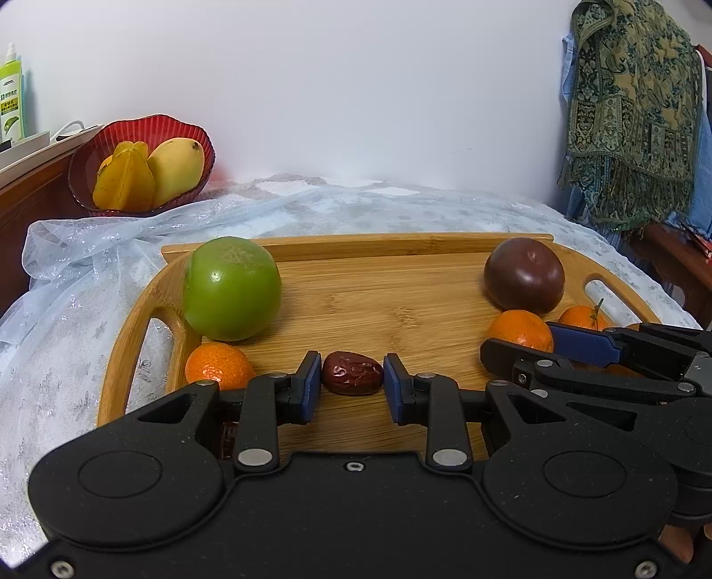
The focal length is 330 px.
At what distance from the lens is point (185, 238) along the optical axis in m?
0.290

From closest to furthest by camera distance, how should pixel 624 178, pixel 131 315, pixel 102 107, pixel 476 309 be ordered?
pixel 131 315 → pixel 476 309 → pixel 102 107 → pixel 624 178

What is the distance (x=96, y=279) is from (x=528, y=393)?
0.318 meters

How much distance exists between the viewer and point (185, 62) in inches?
16.19

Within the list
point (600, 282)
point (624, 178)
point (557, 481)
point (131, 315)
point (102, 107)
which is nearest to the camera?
point (557, 481)

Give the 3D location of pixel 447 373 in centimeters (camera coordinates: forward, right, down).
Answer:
(17.9, 5.3, 5.3)

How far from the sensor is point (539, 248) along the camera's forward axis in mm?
216

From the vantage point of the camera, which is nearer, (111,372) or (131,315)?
(111,372)

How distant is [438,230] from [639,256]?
55.2 cm

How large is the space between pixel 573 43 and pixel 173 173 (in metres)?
0.773

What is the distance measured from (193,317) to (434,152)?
551 mm

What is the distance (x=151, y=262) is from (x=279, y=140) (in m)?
0.359

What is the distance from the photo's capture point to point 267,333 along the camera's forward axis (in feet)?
0.633

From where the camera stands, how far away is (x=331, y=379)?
0.491 feet

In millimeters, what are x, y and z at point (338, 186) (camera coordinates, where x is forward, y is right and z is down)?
(516, -25, -149)

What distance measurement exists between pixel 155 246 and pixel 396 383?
258 millimetres

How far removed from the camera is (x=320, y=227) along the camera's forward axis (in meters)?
0.343

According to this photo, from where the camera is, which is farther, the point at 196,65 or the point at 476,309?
the point at 196,65

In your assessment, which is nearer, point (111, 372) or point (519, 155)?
point (111, 372)

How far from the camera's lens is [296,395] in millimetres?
103

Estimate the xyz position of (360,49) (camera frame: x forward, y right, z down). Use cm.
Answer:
(45.8, 1.1, -38.5)

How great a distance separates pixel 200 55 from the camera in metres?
0.410

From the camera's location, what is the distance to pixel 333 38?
440mm
